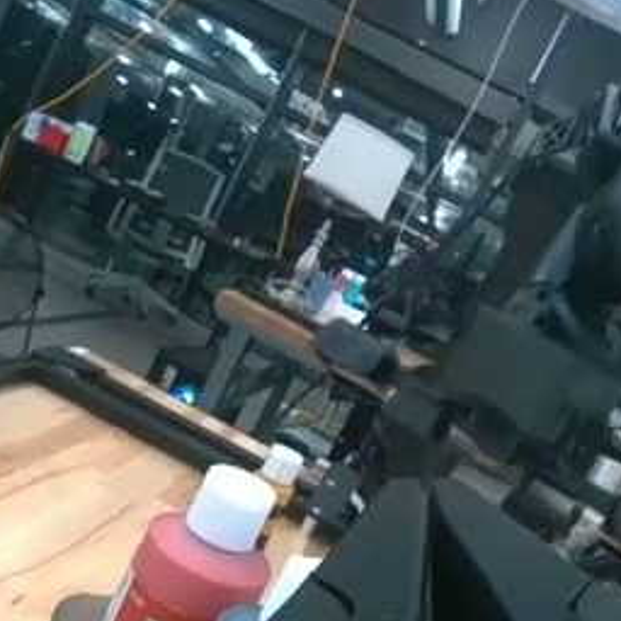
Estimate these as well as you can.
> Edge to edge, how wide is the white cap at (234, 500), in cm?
2.5
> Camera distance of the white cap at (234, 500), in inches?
10.9
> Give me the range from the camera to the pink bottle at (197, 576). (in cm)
26.3
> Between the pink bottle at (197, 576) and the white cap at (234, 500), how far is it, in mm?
28
